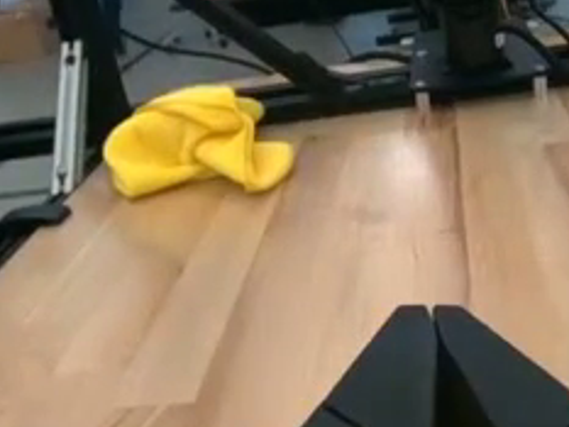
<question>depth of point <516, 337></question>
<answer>Maybe 15.4 in.</answer>
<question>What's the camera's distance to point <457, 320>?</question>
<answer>Estimated at 3.9 in.</answer>
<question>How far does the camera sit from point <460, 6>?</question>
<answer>The depth is 27.5 in.</answer>
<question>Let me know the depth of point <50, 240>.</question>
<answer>About 24.6 in.</answer>
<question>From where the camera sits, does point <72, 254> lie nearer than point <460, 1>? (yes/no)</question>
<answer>Yes</answer>
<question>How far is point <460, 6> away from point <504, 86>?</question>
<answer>It comes to 3.3 in.</answer>
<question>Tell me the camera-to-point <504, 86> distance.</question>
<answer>About 27.9 in.</answer>
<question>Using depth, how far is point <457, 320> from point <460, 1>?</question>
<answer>That's roughly 25.5 in.</answer>
